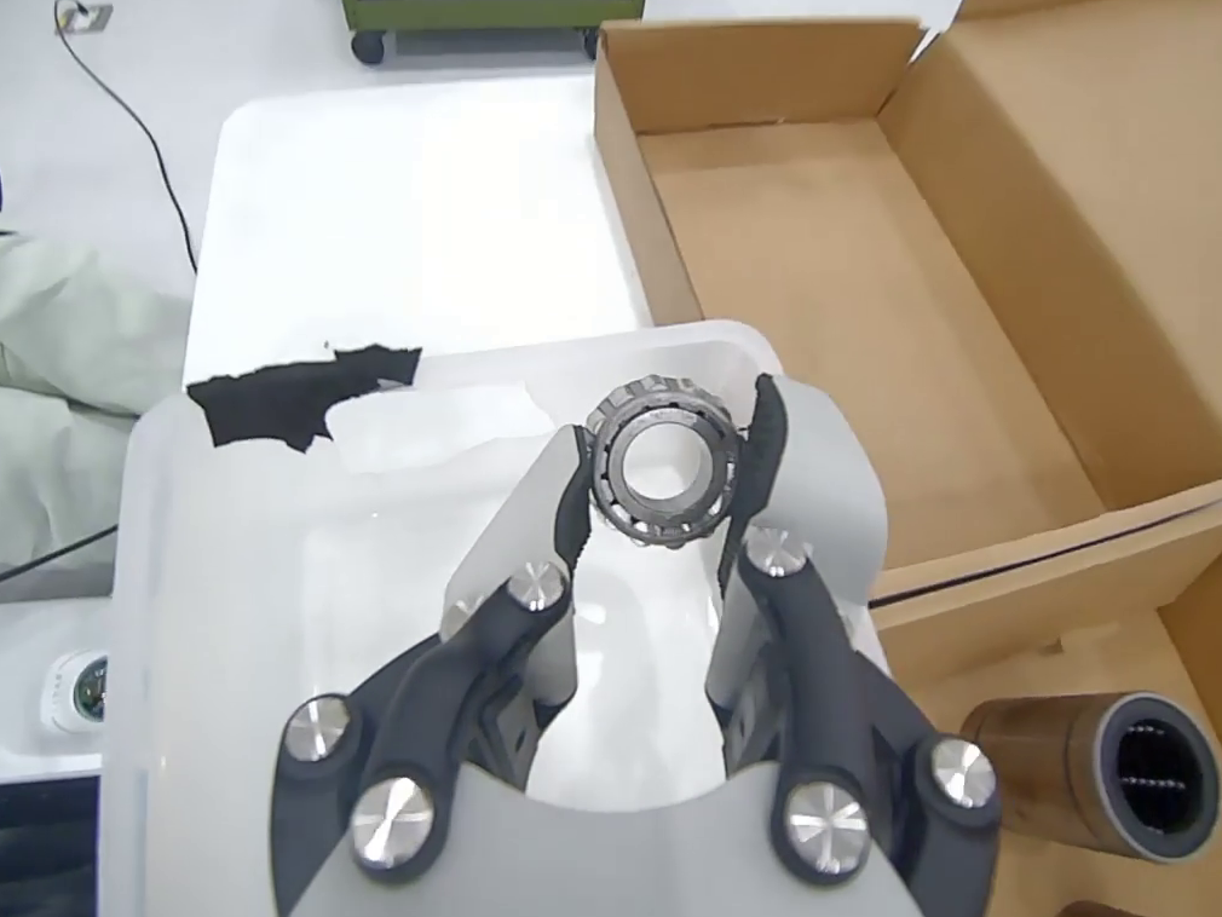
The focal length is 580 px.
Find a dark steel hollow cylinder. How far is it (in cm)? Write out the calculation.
Location: (1097, 772)
Endpoints: (1090, 695), (1090, 848)
Span in pixels = 848 − 695 = 153 px
Physical span ≈ 4.7 cm
Distance = focal length × physical span / span in pixels = 580 × 4.7 / 153 = 17.8 cm
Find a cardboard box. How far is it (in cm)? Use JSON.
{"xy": [1104, 258], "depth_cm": 27.2}
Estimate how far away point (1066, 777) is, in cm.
17.3
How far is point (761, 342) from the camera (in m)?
0.192
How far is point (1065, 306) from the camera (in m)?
0.289
